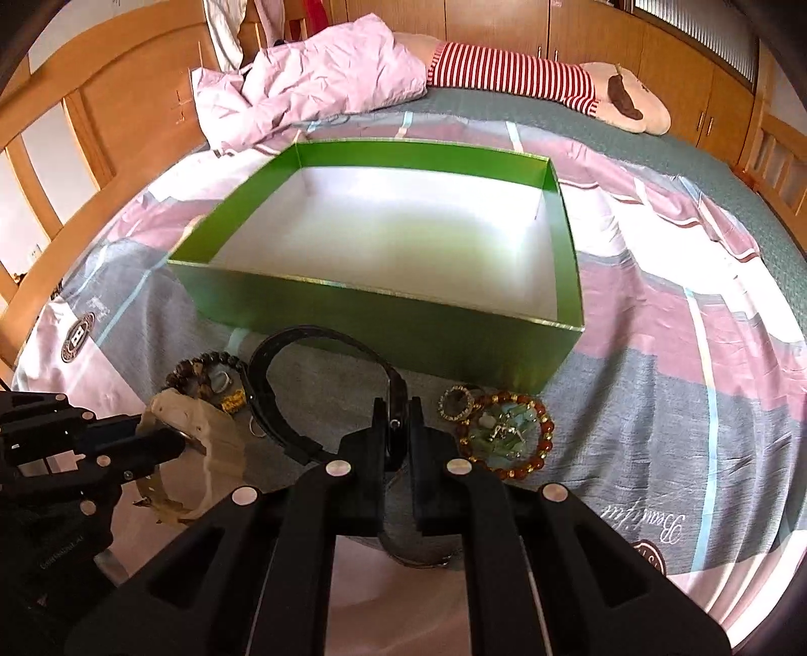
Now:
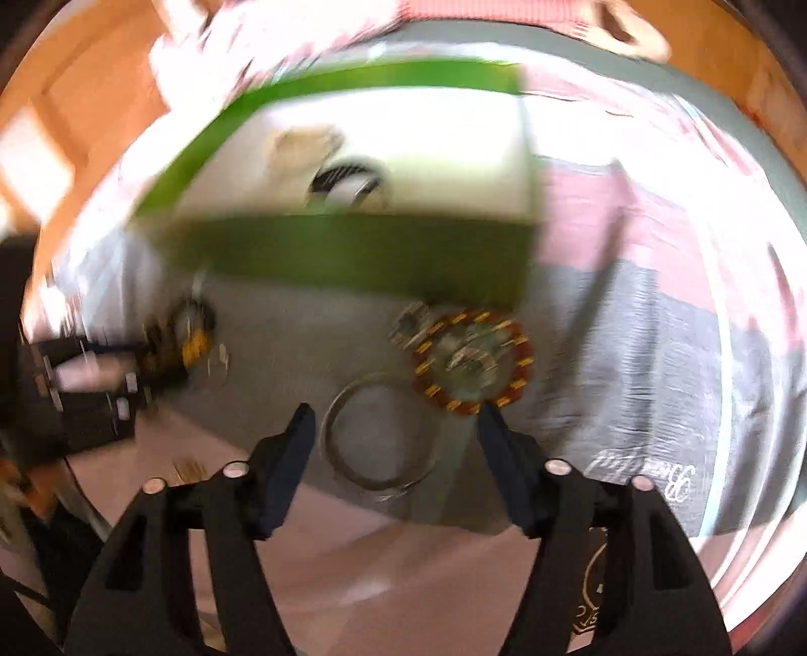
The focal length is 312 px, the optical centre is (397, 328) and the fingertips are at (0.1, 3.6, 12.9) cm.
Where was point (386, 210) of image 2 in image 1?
[432, 297]
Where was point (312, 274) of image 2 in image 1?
[358, 347]
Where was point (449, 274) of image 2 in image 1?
[486, 360]
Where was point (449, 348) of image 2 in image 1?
[486, 426]
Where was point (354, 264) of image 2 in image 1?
[398, 342]
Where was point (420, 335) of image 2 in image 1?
[460, 412]
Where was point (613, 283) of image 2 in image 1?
[621, 370]
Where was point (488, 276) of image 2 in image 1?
[521, 364]
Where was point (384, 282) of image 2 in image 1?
[425, 361]
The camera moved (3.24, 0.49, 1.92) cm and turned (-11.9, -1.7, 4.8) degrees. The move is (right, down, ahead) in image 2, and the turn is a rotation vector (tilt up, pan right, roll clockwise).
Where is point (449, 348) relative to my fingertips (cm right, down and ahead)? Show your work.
Match in image 1: (486, 426)
Lens distortion: too large to triangulate
Depth by eye ≈ 16.1 cm
Right of the camera = (x - centre x) * depth / focal length = (449 - 397) * 16.1 / 312 = 2.7 cm
Down from the camera = (y - centre y) * depth / focal length = (348 - 328) * 16.1 / 312 = 1.0 cm
Offset = (right, down, depth) - fingertips = (2.7, 1.0, 16.1) - (0.1, 3.6, 12.9) = (2.6, -2.6, 3.2) cm
Would the fingertips close on that exact spot? no
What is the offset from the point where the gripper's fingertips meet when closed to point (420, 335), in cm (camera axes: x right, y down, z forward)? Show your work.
Match in image 1: (460, 412)
Lens distortion: small
Corrected for the turn = (460, 412) rotated by (11.9, 1.7, -4.8) degrees = (472, 340)
Disparity in x = 472 - 420 = 52 px
Pixels from centre = 472 - 397 = 75 px
Depth = (focal length * move right - pixels from centre * move ahead) / disparity = (312 * 3.24 - 75 * 1.92) / 52 = (1010.88 - 144) / 52 = 866.88 / 52 = 16.7 cm
Right of the camera = (x - centre x) * depth / focal length = (420 - 397) * 16.7 / 312 = 1.2 cm
Down from the camera = (y - centre y) * depth / focal length = (335 - 328) * 16.7 / 312 = 0.4 cm
Offset = (right, down, depth) - fingertips = (1.2, 0.4, 16.7) - (0.1, 3.6, 12.9) = (1.1, -3.2, 3.8) cm
Would the fingertips close on that exact spot? no
